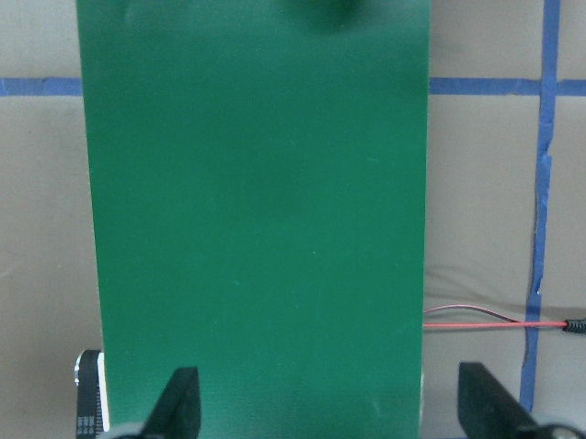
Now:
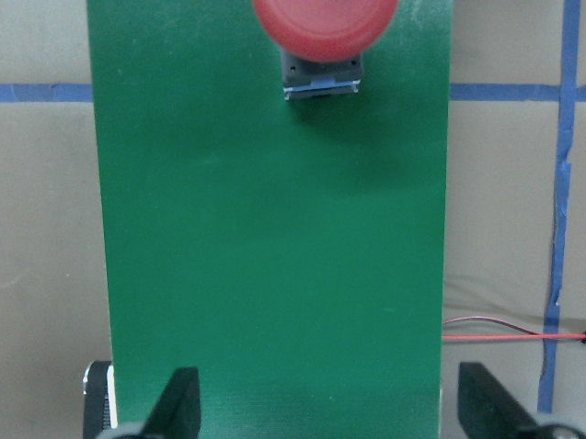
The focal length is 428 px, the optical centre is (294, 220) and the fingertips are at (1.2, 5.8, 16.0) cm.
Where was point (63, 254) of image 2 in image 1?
[54, 246]
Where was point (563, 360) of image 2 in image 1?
[545, 348]
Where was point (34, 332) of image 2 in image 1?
[27, 322]
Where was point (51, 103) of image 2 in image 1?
[42, 97]
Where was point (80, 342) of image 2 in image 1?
[72, 331]
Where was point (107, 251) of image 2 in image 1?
[97, 241]
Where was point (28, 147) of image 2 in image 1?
[19, 140]
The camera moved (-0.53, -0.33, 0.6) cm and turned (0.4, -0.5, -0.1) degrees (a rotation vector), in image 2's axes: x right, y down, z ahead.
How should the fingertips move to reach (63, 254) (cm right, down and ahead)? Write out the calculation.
Match in image 1: (54, 246)
Lens distortion: small
Corrected for the turn = (54, 246) rotated by (-0.4, 0.5, 0.1) degrees = (59, 248)
Disparity in y = 248 - 254 = -6 px, too small to triangulate
Depth ≈ 25.6 cm
Right of the camera = (x - centre x) · depth / focal length = (63 - 294) · 25.6 / 428 = -13.8 cm
Down from the camera = (y - centre y) · depth / focal length = (254 - 220) · 25.6 / 428 = 2.0 cm
Offset = (right, down, depth) - fingertips = (-13.8, 2.0, 25.6) - (1.2, 5.8, 16.0) = (-15.0, -3.8, 9.6) cm
Would the fingertips close on that exact spot? no
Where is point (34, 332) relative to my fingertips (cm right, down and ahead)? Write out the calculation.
Match in image 1: (27, 322)
Lens distortion: small
Corrected for the turn = (27, 322) rotated by (-0.4, 0.5, 0.1) degrees = (32, 324)
Disparity in y = 324 - 332 = -8 px, too small to triangulate
Depth ≈ 26.2 cm
Right of the camera = (x - centre x) · depth / focal length = (34 - 294) · 26.2 / 428 = -15.9 cm
Down from the camera = (y - centre y) · depth / focal length = (332 - 220) · 26.2 / 428 = 6.9 cm
Offset = (right, down, depth) - fingertips = (-15.9, 6.9, 26.2) - (1.2, 5.8, 16.0) = (-17.1, 1.1, 10.2) cm
Would the fingertips close on that exact spot? no
